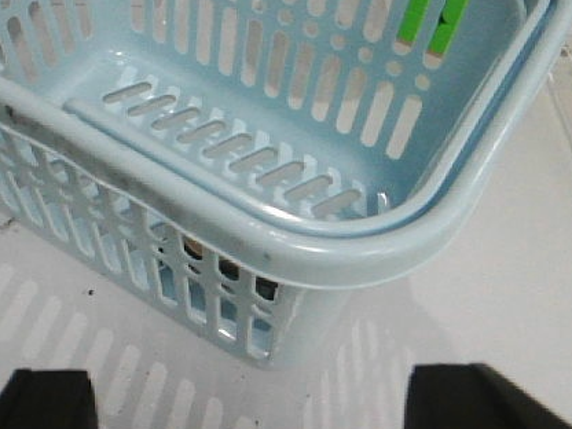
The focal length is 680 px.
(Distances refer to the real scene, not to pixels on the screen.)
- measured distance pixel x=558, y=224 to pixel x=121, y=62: 0.33 m
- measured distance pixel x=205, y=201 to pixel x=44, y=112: 0.07 m
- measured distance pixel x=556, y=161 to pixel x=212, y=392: 0.31 m
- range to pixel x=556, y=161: 0.51 m
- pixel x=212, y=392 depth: 0.38 m
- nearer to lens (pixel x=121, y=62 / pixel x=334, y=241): Pixel x=334, y=241
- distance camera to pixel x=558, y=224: 0.48 m
